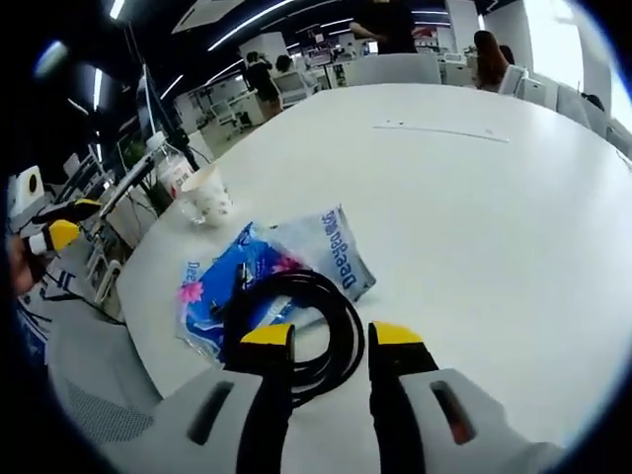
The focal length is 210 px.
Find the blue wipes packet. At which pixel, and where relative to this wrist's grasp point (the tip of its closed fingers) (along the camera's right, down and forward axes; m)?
[267,271], offset (-0.064, -0.019, 0.054)

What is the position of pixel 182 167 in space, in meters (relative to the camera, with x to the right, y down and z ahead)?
(-0.225, -0.100, 0.259)

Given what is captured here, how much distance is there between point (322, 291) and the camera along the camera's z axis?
0.518 ft

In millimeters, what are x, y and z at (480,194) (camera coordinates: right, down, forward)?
(192, -46, 205)

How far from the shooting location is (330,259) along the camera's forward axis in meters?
0.183

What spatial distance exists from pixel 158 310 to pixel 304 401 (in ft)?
0.803

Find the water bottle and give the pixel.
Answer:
(170, 176)

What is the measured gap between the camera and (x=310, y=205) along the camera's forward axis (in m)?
0.270

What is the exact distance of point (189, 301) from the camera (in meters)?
0.174

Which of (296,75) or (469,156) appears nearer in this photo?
(469,156)

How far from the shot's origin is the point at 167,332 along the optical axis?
0.602ft

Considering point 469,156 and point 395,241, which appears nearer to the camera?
point 395,241

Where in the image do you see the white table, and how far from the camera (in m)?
(474, 227), 0.178 m

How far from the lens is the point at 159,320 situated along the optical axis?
199mm

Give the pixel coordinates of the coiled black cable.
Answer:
(296, 326)

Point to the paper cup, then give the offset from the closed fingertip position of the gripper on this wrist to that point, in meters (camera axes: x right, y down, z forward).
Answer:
[204,196], offset (-0.177, -0.103, 0.121)

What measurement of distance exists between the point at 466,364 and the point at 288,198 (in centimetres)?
28.6

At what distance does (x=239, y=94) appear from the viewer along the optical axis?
12.564 feet

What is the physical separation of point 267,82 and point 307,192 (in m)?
3.422

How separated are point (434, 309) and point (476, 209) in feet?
0.432

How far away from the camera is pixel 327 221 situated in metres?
0.217

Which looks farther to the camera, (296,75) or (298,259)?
(296,75)
